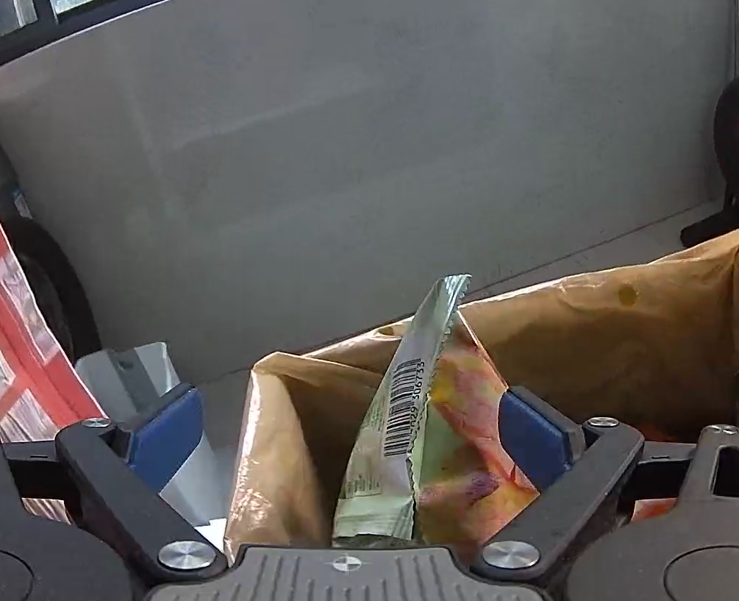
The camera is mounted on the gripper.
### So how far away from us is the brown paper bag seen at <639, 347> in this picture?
Approximately 287 millimeters.

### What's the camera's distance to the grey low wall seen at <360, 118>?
Approximately 1274 millimeters.

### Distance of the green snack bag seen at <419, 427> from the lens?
Approximately 160 millimeters.

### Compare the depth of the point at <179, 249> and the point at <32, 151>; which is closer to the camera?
The point at <32, 151>.

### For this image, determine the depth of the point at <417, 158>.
Approximately 1364 millimeters.

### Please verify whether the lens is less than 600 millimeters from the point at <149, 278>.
No.

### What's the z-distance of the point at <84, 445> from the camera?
Approximately 86 millimeters.

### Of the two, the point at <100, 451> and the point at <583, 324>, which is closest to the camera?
The point at <100, 451>.

